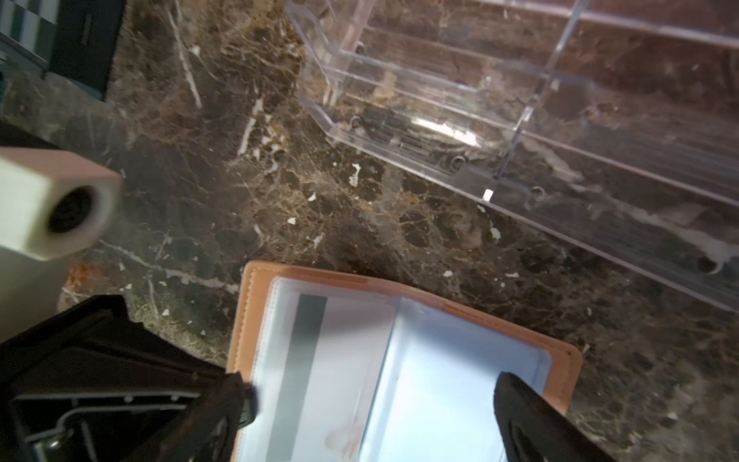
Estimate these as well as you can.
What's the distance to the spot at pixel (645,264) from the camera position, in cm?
approx. 10.5 cm

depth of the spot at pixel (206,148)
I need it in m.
approx. 0.196 m

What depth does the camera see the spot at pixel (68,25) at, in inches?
approx. 8.2 in

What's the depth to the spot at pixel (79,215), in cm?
approx. 10.5 cm

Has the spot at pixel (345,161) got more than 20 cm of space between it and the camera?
no

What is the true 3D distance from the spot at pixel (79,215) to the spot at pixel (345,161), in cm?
approx. 12.0 cm

